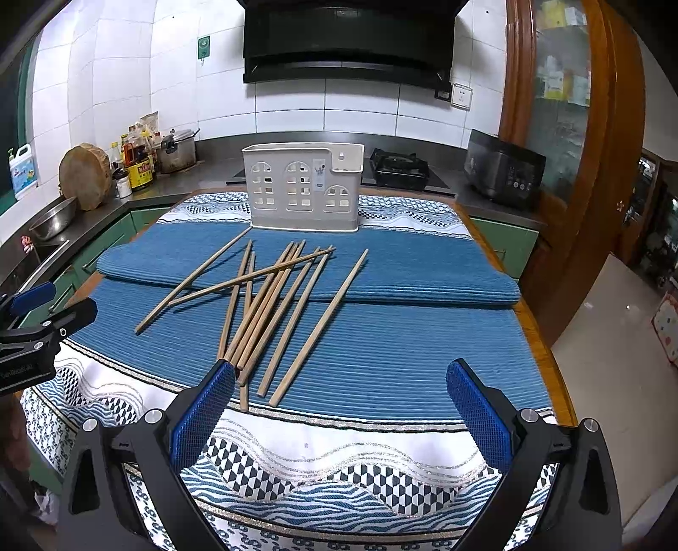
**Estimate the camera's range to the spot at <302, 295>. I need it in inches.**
11.9 inches

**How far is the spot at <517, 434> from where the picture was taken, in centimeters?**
5.8 centimeters

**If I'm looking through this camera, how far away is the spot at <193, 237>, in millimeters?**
419 millimeters

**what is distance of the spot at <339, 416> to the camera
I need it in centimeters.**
20.2 centimeters

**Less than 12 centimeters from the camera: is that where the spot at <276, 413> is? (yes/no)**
no

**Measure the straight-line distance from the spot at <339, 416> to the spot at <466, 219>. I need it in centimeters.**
52.8 centimeters

